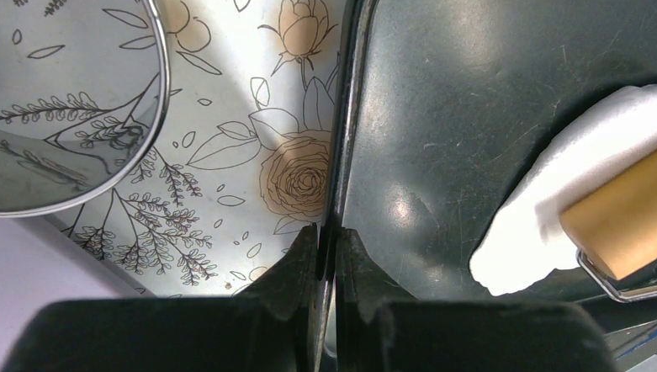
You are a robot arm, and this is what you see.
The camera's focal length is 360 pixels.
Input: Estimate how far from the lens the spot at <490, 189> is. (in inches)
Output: Maybe 6.9 inches.
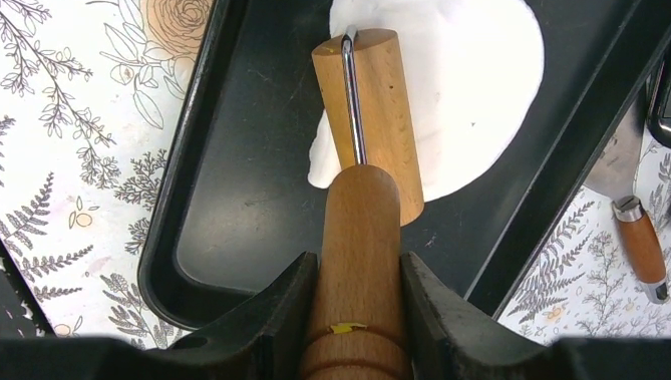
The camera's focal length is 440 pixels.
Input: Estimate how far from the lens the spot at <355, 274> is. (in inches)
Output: Maybe 4.7 inches.
